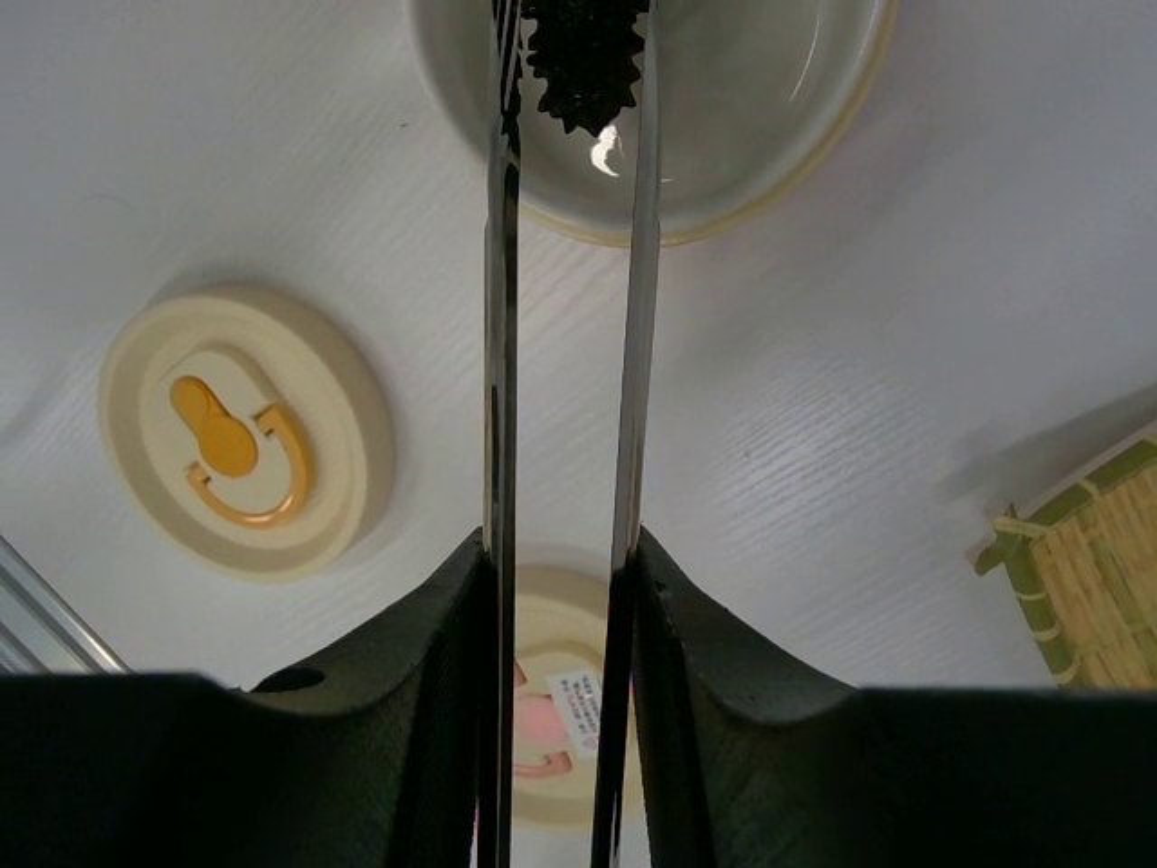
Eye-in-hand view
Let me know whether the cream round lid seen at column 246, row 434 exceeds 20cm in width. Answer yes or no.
No.
